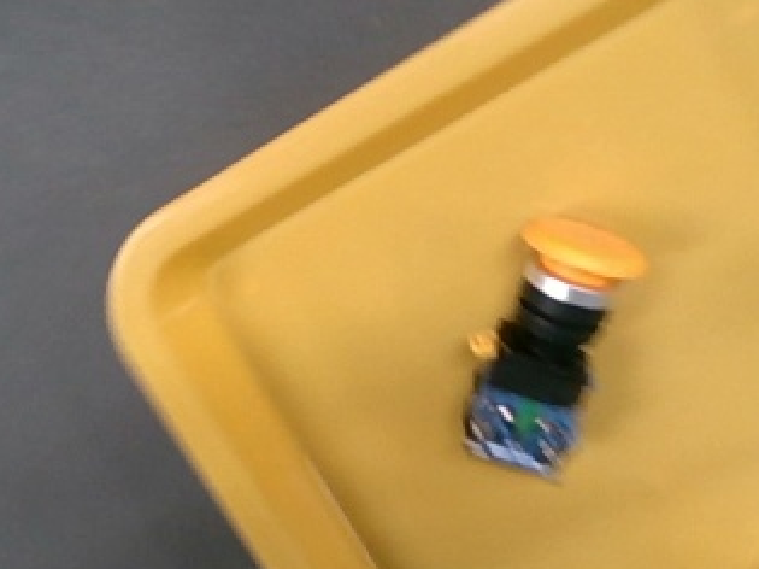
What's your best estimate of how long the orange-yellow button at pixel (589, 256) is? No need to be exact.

About 4 cm.

